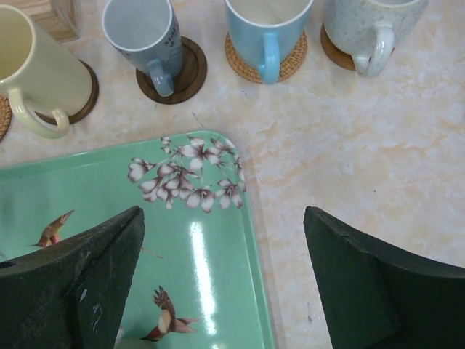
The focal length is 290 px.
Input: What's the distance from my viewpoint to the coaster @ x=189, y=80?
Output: Around 34.7 centimeters
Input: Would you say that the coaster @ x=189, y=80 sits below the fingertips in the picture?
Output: No
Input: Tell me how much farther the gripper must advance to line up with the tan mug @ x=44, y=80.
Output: Around 17.5 centimeters
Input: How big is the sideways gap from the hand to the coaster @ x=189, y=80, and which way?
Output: 4.7 centimeters to the left
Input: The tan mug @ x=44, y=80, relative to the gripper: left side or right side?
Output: Left
